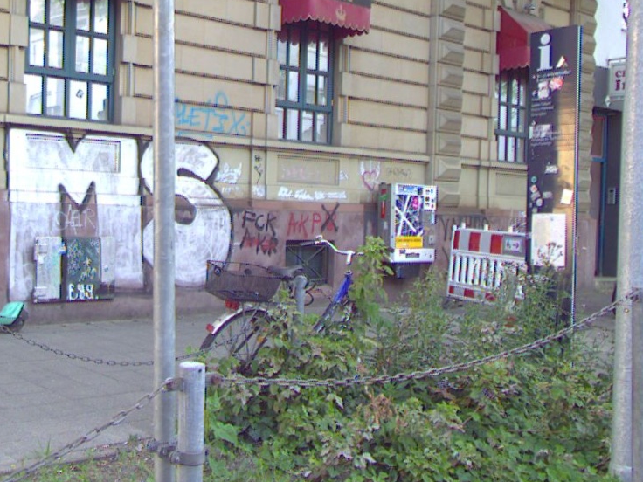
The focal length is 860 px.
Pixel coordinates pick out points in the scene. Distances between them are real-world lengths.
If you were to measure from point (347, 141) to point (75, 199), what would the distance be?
4282 millimetres

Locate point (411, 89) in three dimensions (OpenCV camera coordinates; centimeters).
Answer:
(123, -208, 1279)

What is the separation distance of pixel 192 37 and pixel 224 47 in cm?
46

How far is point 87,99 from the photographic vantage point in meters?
8.81

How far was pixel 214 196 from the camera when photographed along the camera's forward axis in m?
9.96

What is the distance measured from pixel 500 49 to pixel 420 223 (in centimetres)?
322

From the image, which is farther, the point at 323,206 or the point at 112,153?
the point at 323,206

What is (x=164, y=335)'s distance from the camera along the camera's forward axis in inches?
308

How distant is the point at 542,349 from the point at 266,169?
17.5 ft

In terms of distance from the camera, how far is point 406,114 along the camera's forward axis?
1278cm

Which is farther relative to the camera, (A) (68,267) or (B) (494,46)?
(B) (494,46)

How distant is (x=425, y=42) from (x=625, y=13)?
28.5 feet

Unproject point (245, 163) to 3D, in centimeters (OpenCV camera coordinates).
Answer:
(-93, -90, 1042)

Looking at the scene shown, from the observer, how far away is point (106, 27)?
8892mm

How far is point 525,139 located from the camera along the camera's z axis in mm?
7567

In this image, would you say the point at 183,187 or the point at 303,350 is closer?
the point at 303,350

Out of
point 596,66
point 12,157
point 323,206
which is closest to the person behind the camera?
point 12,157

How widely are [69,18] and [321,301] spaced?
4.59m

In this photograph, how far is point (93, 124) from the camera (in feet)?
28.5

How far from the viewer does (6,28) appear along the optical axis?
7.87 meters

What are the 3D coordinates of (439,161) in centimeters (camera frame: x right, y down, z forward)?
(162, -111, 1299)

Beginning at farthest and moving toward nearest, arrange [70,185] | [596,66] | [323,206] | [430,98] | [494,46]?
[596,66], [494,46], [430,98], [323,206], [70,185]

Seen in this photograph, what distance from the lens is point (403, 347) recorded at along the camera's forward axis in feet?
17.5
